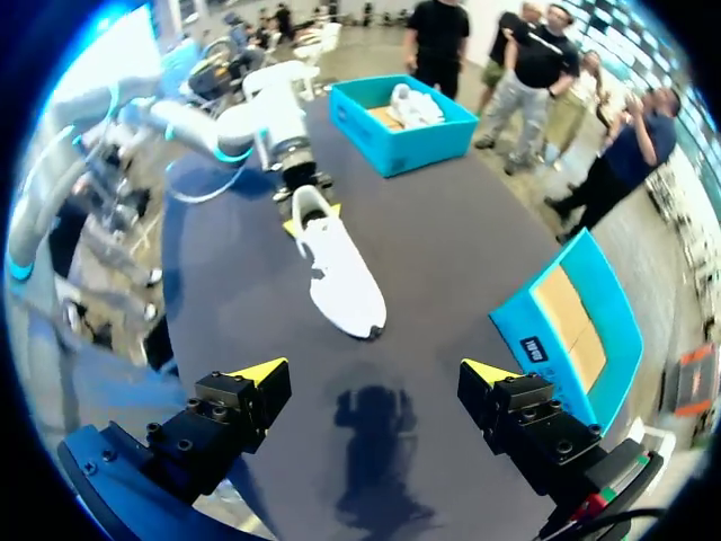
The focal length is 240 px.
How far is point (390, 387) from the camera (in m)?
0.384
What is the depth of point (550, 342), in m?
0.301
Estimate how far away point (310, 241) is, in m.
0.380
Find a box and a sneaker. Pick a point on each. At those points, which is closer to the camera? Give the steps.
Box: at (394, 152), depth ≈ 49.9 cm
Sneaker: at (346, 293), depth ≈ 37.3 cm
Comparison: 37.3 < 49.9
Closer: sneaker
